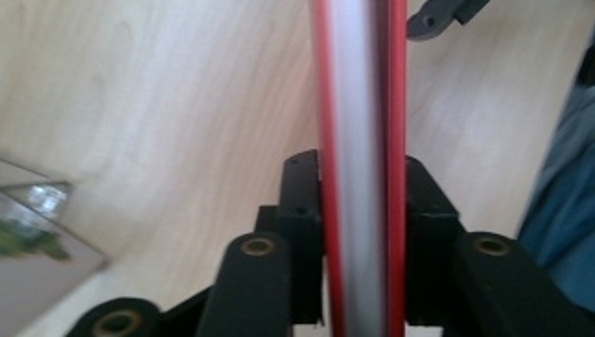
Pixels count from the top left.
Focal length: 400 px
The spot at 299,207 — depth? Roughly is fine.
3 in.
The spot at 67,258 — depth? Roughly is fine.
10 in.
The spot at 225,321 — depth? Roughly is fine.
2 in.
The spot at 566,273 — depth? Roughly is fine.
13 in.
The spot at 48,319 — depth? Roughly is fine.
11 in.
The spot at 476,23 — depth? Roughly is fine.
13 in.
